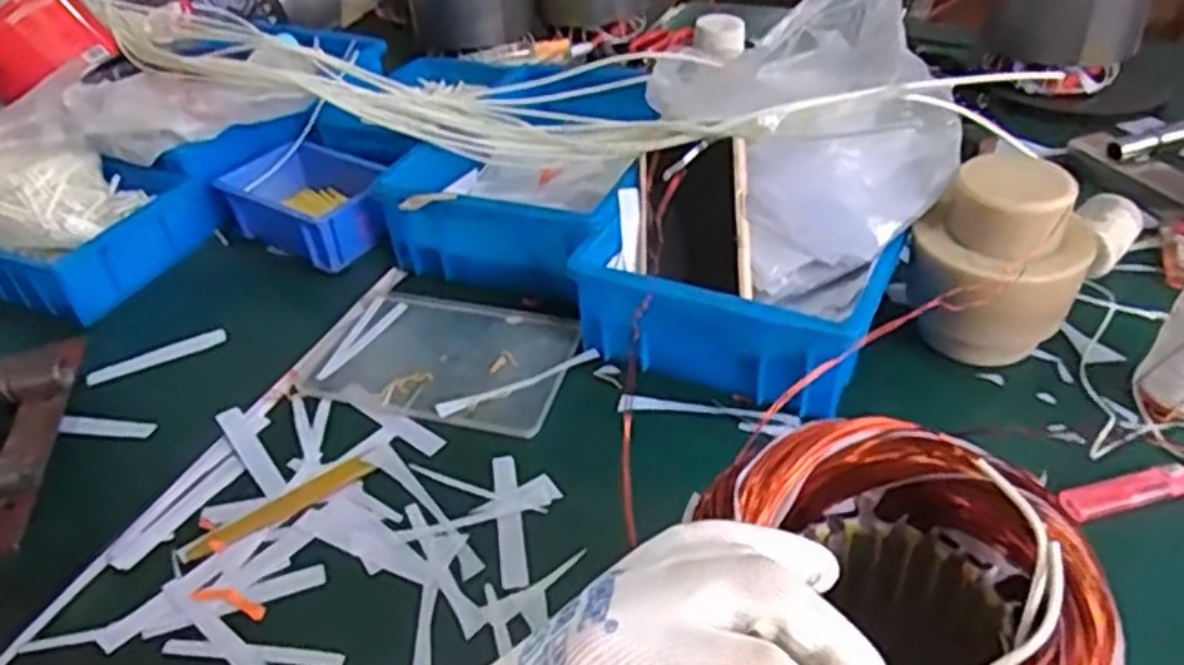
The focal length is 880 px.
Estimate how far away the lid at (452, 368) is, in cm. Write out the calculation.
Edge pixels: (324, 338), (562, 382)
Real size ~ 17.8 cm
Size in pixels = sqrt((562 - 324)**2 + (382 - 338)**2) = 242 px
Depth = focal length * real size / size in pixels = 880 * 17.8 / 242 = 64.7 cm
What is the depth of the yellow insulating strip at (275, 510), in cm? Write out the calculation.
Edge pixels: (181, 561), (369, 460)
Real size ~ 13.0 cm
Size in pixels = sqrt((369 - 181)**2 + (561 - 460)**2) = 213 px
Depth = focal length * real size / size in pixels = 880 * 13.0 / 213 = 53.7 cm
